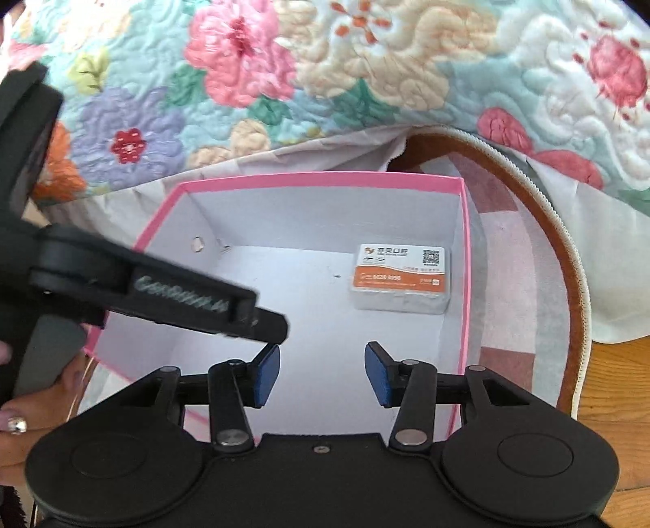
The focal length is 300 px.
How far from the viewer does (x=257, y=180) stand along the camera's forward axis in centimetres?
26.0

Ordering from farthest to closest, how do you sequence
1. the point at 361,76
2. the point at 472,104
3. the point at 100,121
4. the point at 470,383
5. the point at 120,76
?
the point at 100,121
the point at 120,76
the point at 361,76
the point at 472,104
the point at 470,383

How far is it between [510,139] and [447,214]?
0.083m

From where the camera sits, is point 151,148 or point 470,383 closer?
point 470,383

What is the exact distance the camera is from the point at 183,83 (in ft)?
0.817

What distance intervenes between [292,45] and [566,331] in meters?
0.324

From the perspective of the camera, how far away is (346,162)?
0.299 metres

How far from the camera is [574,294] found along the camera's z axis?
0.598ft

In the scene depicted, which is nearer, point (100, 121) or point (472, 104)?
point (472, 104)

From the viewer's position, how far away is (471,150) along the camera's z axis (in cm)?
20.5

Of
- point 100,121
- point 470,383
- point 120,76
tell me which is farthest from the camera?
point 100,121

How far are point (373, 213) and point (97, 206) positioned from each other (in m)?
0.365

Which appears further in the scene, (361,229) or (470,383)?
(361,229)

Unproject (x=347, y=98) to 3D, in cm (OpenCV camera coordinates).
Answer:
(2.0, -14.6, 20.8)

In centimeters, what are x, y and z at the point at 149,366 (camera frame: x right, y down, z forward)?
(-18.0, 8.9, 27.0)

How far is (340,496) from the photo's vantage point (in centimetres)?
4.2

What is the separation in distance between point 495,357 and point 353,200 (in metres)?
0.187

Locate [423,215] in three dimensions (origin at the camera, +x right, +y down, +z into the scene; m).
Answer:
(0.085, -0.055, 0.238)

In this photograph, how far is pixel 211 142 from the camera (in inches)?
11.57

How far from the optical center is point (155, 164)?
0.979 feet

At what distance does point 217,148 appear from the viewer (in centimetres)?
29.8

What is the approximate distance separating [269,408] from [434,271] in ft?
0.616

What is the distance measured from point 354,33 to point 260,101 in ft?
0.459
